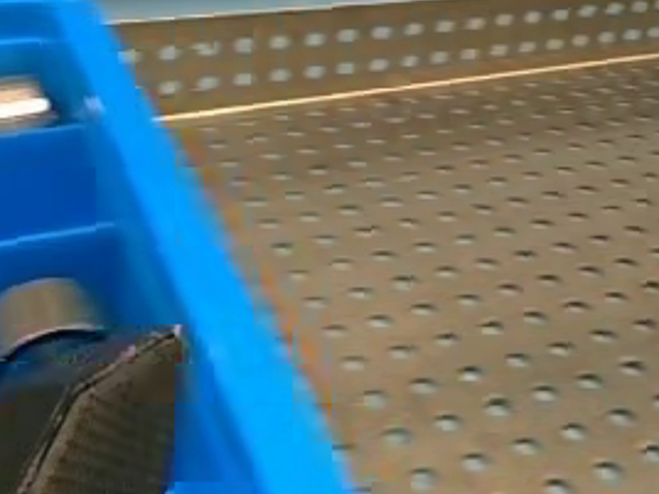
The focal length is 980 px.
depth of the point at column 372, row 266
Roughly 0.31 m from the viewpoint.

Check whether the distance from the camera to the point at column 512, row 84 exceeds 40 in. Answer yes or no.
no

